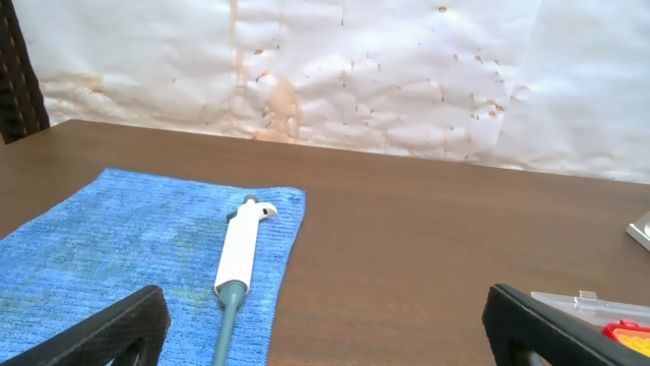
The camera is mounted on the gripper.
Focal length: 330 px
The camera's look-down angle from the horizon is 30°.
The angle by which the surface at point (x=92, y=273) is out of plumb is 88°.
